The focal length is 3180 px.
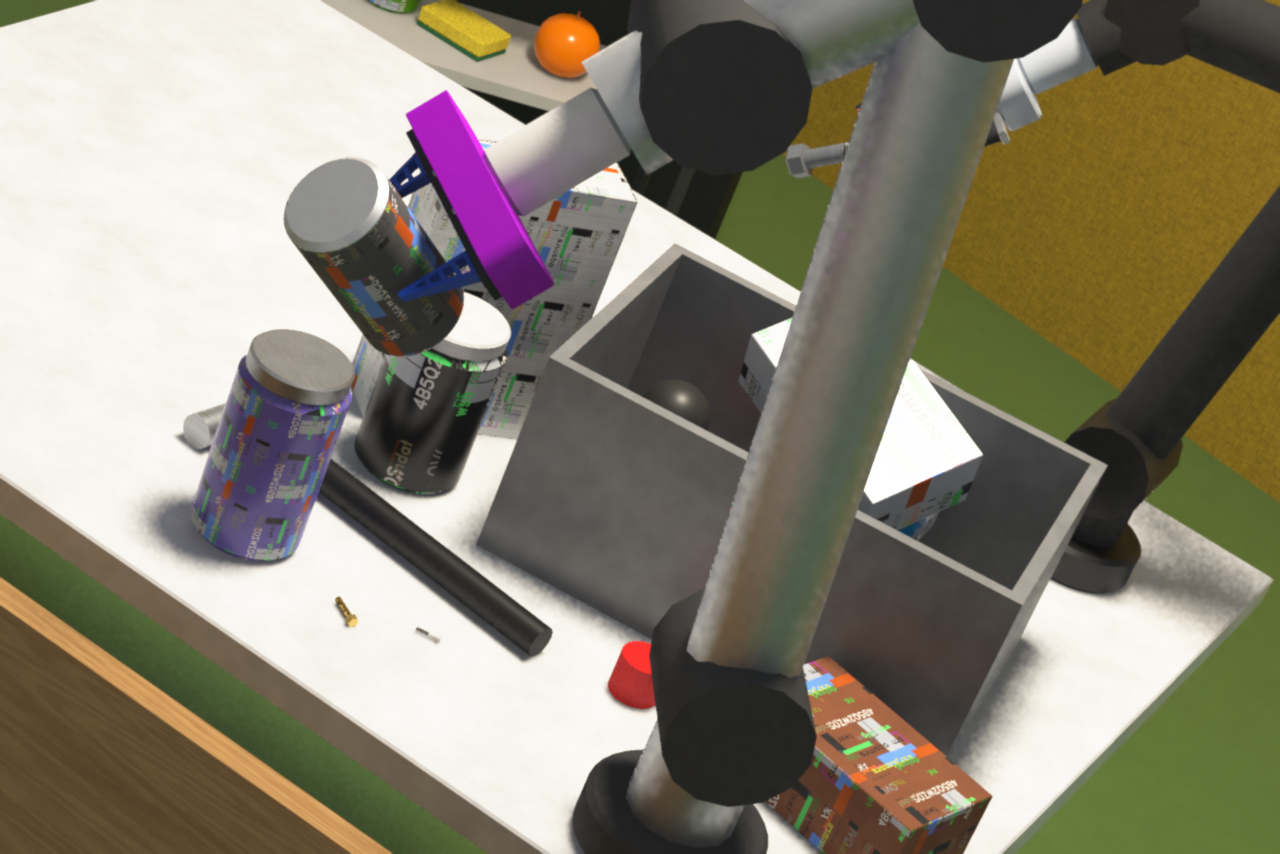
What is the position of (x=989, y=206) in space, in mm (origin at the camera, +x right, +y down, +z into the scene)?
(574, -362, 5214)

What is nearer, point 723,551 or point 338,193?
point 338,193

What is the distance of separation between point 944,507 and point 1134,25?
1.516 feet

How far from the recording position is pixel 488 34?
3804 mm

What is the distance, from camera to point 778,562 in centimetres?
196.4

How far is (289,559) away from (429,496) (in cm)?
16.7

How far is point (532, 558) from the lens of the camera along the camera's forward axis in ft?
7.694

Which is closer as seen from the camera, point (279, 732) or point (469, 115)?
point (469, 115)

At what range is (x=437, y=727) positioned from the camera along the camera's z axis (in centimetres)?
215.2

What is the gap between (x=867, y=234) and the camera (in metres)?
1.850

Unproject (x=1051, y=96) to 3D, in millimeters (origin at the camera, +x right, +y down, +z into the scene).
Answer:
(661, -531, 5100)

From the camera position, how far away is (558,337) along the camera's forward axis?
2.459m

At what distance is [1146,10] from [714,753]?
82.2cm

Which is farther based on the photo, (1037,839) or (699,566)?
(1037,839)

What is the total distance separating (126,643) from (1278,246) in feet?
5.479

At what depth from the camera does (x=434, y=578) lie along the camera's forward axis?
2.286 m

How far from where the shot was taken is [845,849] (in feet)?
7.116

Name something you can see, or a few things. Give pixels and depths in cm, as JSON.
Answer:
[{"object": "jar", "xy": [434, 404], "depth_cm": 234.1}, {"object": "bolt", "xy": [347, 613], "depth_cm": 221.8}]
